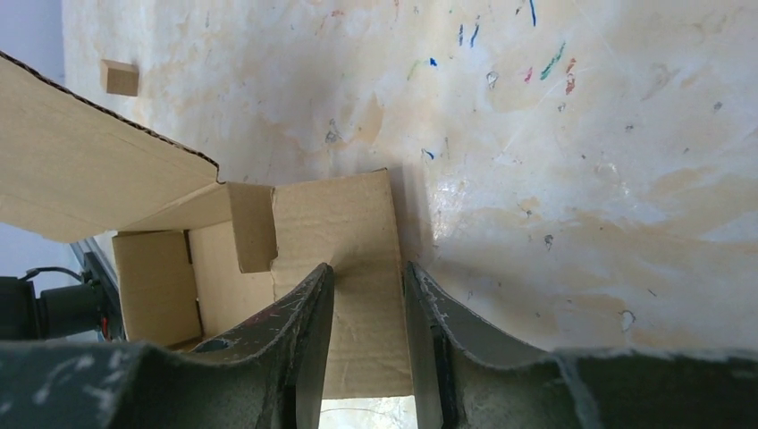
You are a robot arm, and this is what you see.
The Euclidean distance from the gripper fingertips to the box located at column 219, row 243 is 16.2cm.
